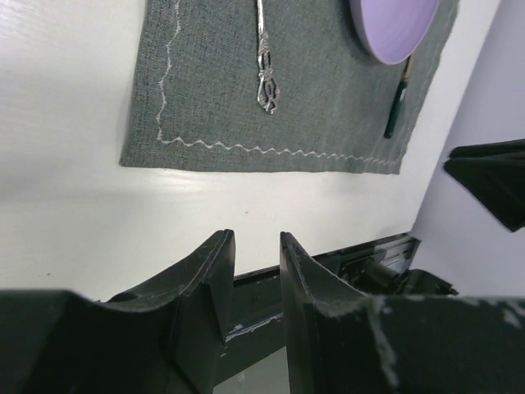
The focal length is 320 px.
* **sideways alignment to the purple plate seen at x=390, y=26:** Right by 5.6 inches
* **gripper advance to level with the dark green handle seen at x=402, y=89:** 12.7 inches
* **fingers to the metal fork seen at x=268, y=92 forward along the approach axis:** 6.2 inches
* **the dark green handle seen at x=402, y=89 side relative to gripper (left/right):** Right
* **TCP to the purple plate seen at x=390, y=26 along tool axis:** 11.9 inches
* **the metal fork seen at x=268, y=92 offset from gripper (L/R):** Right by 0.2 inches
